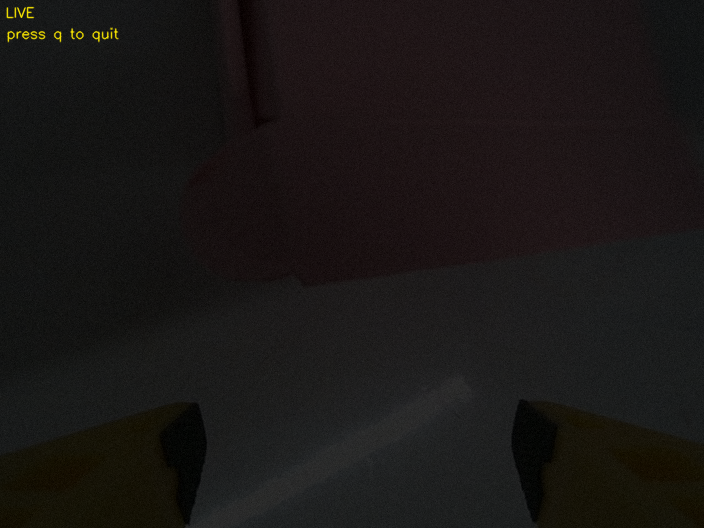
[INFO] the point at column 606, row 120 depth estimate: 5 inches
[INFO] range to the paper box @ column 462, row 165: 4 inches
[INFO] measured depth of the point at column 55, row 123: 5 inches
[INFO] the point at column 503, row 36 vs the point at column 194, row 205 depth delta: 1 inch
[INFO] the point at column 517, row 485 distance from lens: 8 inches
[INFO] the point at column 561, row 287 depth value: 8 inches
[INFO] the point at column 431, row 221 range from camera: 4 inches
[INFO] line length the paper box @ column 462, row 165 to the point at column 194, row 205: 3 inches
